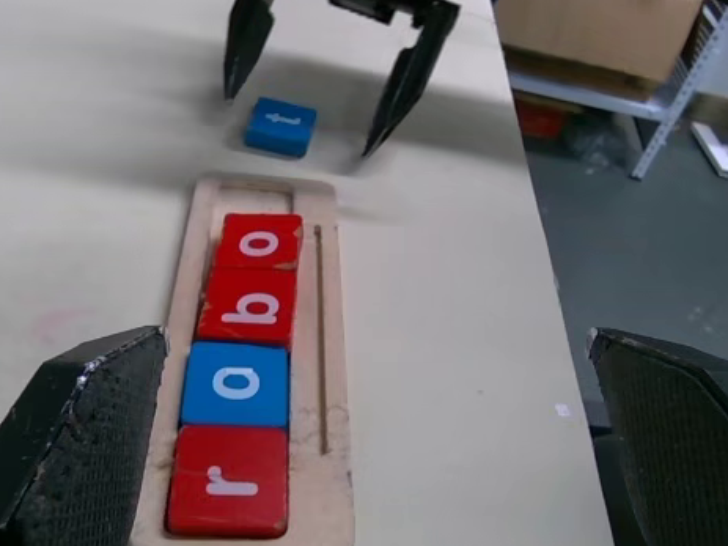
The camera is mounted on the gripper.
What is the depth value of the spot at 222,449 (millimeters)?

Approx. 171 millimeters

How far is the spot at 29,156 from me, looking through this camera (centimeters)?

Approx. 25.9 centimeters

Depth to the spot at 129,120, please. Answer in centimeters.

Approx. 29.4 centimeters

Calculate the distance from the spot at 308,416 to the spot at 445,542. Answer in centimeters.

Approx. 5.4 centimeters

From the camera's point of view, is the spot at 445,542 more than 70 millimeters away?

Yes

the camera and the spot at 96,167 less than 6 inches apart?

No

